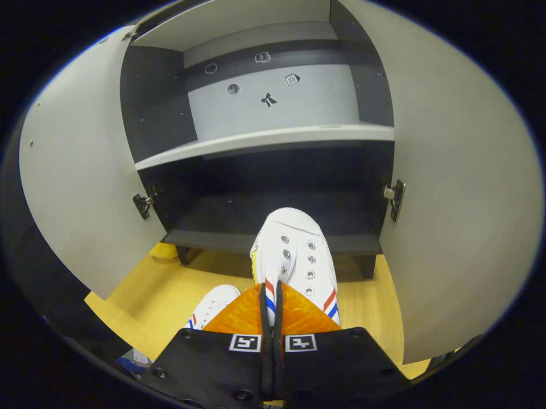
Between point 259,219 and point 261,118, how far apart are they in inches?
12.47

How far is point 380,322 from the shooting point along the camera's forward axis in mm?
210

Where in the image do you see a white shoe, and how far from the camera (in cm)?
(293, 250), 15.7 cm

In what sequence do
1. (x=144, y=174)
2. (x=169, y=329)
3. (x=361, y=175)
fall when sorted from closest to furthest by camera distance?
(x=169, y=329) → (x=144, y=174) → (x=361, y=175)

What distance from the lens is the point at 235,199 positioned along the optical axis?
490 millimetres

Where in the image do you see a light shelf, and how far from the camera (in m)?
(270,139), 0.217 m

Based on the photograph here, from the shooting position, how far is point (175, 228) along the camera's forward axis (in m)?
0.39

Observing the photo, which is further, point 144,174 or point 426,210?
point 144,174

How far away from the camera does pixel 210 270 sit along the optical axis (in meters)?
0.40

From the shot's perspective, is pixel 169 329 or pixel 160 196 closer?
pixel 169 329

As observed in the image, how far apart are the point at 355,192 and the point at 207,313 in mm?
448

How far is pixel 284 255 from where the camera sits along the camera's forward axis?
0.15 meters

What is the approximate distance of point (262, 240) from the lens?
15.9 centimetres

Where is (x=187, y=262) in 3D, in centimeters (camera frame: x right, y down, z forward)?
(-22.3, 17.2, 41.9)

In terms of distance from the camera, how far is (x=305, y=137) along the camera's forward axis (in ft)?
0.68

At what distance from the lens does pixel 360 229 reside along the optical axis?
11.83 inches

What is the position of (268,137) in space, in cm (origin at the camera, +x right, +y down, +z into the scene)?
(-0.5, -9.6, 21.6)

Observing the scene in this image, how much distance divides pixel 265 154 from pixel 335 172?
0.20m

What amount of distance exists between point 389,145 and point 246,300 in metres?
0.26
